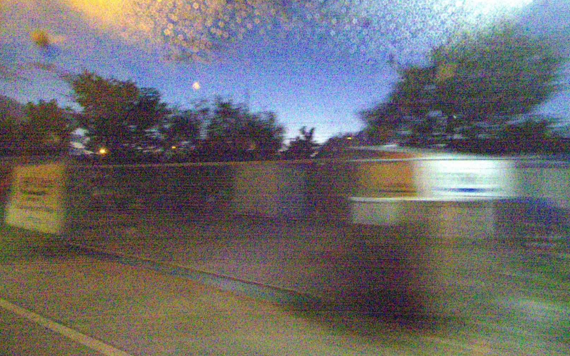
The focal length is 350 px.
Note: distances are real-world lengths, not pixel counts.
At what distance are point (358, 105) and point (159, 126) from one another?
15332 millimetres

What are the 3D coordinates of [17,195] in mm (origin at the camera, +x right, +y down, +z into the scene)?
(-7560, 473, 10355)

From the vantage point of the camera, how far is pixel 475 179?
6.15 m

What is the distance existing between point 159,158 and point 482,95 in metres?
22.6

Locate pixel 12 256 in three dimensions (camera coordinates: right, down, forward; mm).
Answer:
(-5456, 1510, 7344)

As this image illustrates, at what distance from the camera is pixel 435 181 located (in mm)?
5483

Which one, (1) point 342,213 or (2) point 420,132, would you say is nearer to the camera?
(1) point 342,213

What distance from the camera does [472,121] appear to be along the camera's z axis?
14.2m

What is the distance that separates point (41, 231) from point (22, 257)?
1906mm

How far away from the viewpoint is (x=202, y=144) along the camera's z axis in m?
25.1

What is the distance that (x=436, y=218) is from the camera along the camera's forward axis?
3.59 meters

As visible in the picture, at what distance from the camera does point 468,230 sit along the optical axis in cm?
377

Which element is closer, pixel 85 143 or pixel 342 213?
pixel 342 213

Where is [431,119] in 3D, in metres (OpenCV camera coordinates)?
(7.25, -2.80, 16.79)

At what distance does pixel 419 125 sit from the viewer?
56.0 ft

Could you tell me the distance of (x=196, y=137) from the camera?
995 inches

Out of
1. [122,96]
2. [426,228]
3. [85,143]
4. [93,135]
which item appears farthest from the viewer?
[85,143]

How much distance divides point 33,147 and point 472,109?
39.5 meters

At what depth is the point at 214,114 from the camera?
24.7 m

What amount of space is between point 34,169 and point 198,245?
4.85 meters

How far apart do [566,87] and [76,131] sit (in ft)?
141

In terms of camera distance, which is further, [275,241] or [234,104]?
[234,104]

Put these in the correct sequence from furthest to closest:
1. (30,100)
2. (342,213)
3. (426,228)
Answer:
(30,100) → (342,213) → (426,228)
